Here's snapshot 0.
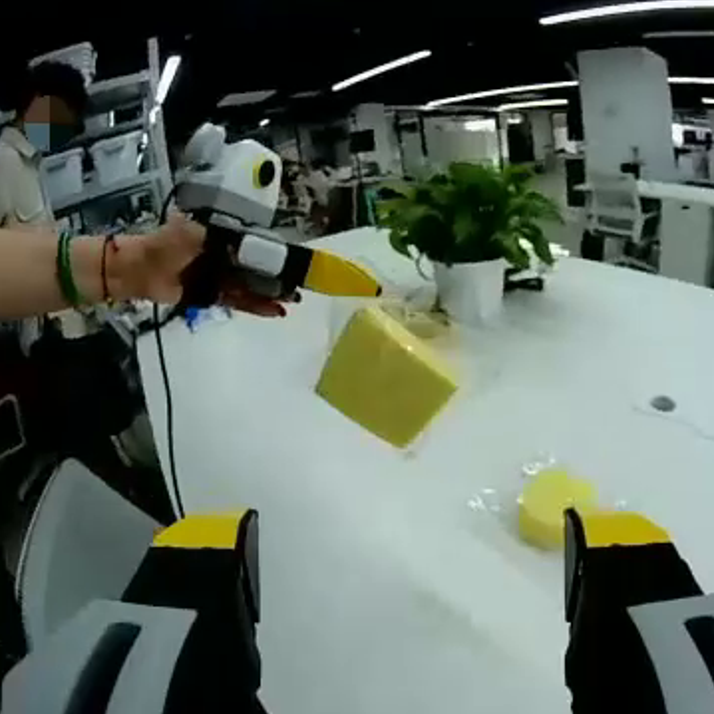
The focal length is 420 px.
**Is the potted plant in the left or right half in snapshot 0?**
right

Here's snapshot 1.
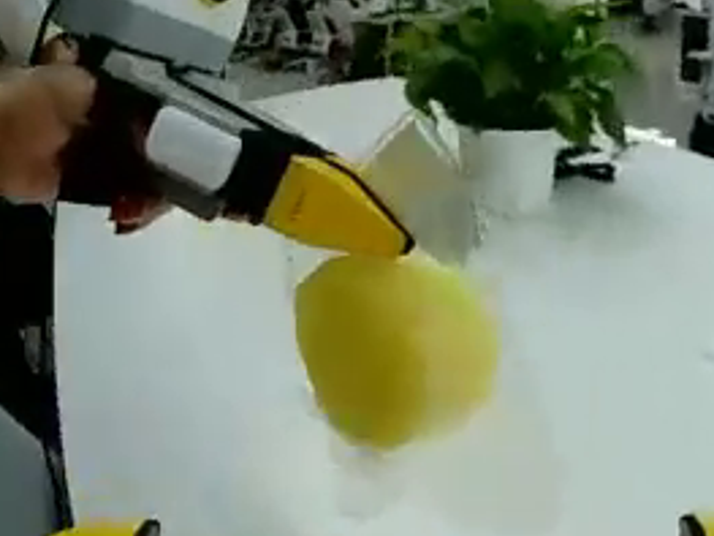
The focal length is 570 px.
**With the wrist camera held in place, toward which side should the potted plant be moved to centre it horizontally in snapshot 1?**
left

